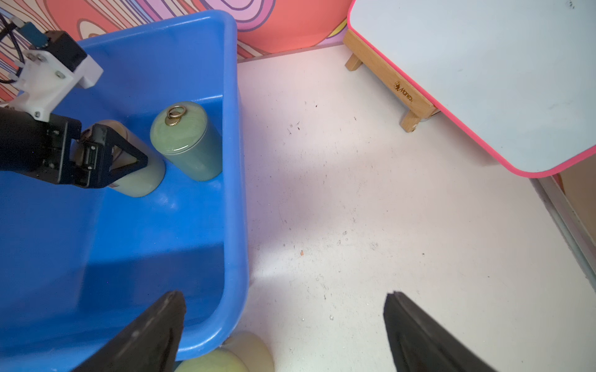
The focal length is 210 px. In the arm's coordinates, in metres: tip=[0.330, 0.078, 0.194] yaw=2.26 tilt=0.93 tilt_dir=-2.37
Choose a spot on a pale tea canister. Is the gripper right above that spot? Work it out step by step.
Pale tea canister: pixel (142, 177)
Spot straight below the gripper: (305, 299)
Error right in the image ≈ -0.247 m
Error up in the image ≈ 0.156 m
Image right, in the arm's axes = (cos(yaw), sin(yaw)) = (cos(2.26), sin(2.26)) = (-0.636, 0.772)
Image up, in the arm's axes = (-sin(yaw), cos(yaw)) = (-0.772, -0.636)
Move = error right × image right + error up × image up = -0.247 × (-0.636, 0.772) + 0.156 × (-0.772, -0.636) = (0.037, -0.290) m
New position = tip + move = (0.330, 0.078) + (0.037, -0.290) = (0.367, -0.212) m
Distance to move = √(0.037² + (-0.290)²) = 0.292 m
Lined up (within 0.02 m)? 0.292 ≥ 0.02, so no
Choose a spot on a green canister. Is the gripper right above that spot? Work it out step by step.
Green canister: pixel (187, 142)
Spot straight below the gripper: (305, 299)
Error right in the image ≈ -0.145 m
Error up in the image ≈ 0.170 m
Image right, in the arm's axes = (cos(yaw), sin(yaw)) = (cos(2.26), sin(2.26)) = (-0.636, 0.772)
Image up, in the arm's axes = (-sin(yaw), cos(yaw)) = (-0.772, -0.636)
Move = error right × image right + error up × image up = -0.145 × (-0.636, 0.772) + 0.170 × (-0.772, -0.636) = (-0.039, -0.220) m
New position = tip + move = (0.330, 0.078) + (-0.039, -0.220) = (0.291, -0.142) m
Distance to move = √((-0.039)² + (-0.220)²) = 0.223 m
Lined up (within 0.02 m)? 0.223 ≥ 0.02, so no
